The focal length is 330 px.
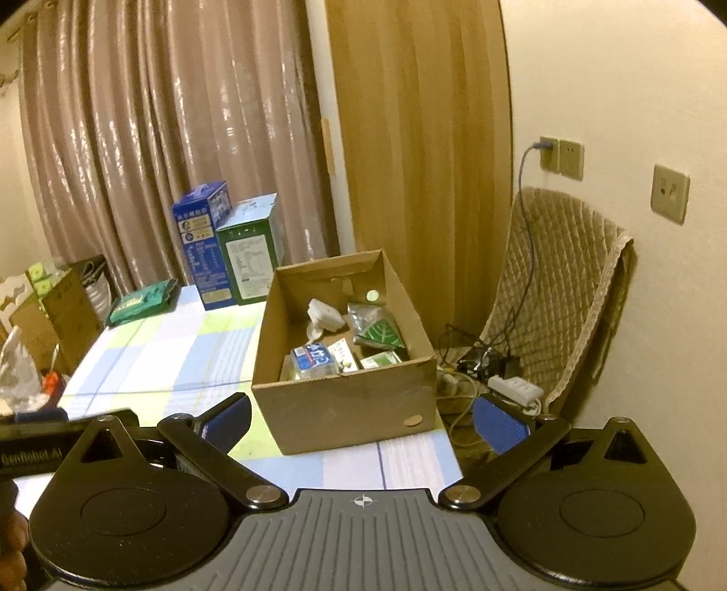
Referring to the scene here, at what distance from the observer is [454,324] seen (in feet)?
3.788

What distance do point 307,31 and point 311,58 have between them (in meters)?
0.161

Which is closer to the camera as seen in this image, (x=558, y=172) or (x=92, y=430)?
(x=92, y=430)

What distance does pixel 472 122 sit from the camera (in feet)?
2.654

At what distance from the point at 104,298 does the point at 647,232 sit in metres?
2.178

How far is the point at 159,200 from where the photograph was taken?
149.8 centimetres

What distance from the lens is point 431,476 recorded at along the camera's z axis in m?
0.378

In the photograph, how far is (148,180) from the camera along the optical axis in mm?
1417

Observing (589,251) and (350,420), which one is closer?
(350,420)

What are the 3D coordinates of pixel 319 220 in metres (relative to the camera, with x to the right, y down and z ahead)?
(-0.216, -0.480, 1.684)

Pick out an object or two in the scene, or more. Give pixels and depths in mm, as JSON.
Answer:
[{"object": "green leaf-printed packet", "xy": [380, 334], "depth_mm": 556}, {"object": "white power strip", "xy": [516, 387], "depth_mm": 831}, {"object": "mustard curtain", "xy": [409, 137], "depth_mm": 813}, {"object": "quilted chair", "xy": [555, 291], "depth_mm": 727}]

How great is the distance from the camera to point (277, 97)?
1.352m

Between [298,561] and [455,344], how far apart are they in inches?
45.78

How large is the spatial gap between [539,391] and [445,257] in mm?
486

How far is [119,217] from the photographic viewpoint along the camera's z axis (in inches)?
57.59

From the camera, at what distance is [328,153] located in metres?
1.166

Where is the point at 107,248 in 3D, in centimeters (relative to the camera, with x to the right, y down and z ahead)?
(-143.0, -37.2, 149.6)

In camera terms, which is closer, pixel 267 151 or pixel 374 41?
pixel 374 41
